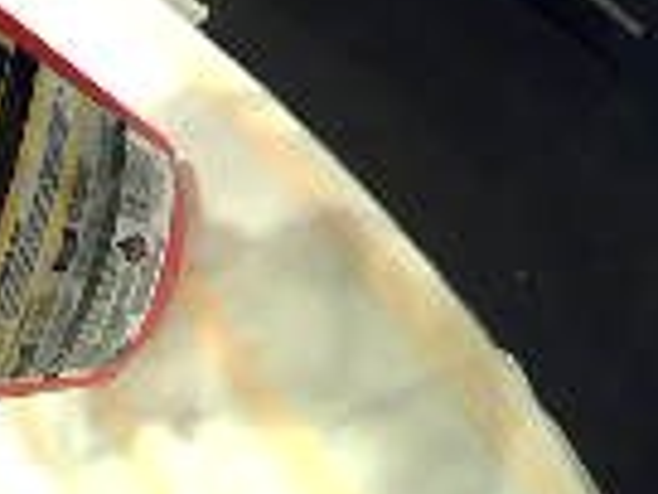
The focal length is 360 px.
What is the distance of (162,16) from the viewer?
17.7cm

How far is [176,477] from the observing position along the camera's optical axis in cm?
13.4

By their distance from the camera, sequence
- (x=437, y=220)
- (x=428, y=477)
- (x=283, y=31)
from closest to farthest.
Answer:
(x=428, y=477) → (x=437, y=220) → (x=283, y=31)

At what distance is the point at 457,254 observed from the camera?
2.514ft

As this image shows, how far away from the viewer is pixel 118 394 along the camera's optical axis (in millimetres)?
143

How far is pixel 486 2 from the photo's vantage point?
844 mm

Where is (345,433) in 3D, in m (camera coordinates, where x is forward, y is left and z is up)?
(0.132, -0.009, -0.069)

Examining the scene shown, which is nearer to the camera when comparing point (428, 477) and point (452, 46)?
point (428, 477)

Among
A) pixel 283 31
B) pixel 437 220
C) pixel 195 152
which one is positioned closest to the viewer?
pixel 195 152

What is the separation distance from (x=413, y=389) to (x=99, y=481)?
0.493 ft

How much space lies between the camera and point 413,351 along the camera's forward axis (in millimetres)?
134

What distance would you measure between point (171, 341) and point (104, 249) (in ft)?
0.191

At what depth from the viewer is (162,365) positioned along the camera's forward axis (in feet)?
0.469

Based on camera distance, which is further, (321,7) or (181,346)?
(321,7)

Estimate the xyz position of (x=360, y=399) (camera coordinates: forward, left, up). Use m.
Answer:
(0.134, -0.014, -0.055)

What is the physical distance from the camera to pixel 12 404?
149 mm

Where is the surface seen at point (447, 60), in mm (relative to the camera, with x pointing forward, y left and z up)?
(832, -308, 430)

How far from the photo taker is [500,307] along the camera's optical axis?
744 millimetres

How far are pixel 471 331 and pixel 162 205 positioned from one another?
0.127 metres

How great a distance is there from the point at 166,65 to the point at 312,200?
0.374 ft

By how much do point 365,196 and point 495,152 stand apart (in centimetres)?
75.9

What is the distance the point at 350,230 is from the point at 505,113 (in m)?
0.823

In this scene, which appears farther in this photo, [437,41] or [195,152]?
[437,41]
